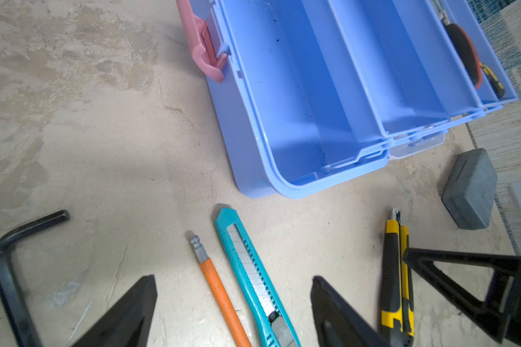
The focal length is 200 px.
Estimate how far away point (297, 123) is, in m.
0.26
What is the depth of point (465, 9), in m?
0.24
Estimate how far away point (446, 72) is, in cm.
18.2
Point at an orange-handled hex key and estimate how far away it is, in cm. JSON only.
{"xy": [220, 295], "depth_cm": 16.9}
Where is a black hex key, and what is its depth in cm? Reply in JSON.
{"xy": [5, 264], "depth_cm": 13.0}
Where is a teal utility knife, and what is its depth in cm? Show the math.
Position in the image: (254, 286)
Endpoints: (242, 291), (270, 280)
Apparent size = √((270 - 242)² + (291 - 280)²) = 30 px
Actual size ≈ 2.8 cm
Distance from the camera = focal length × actual size / apparent size = 200 × 2.8 / 30 = 18.7 cm
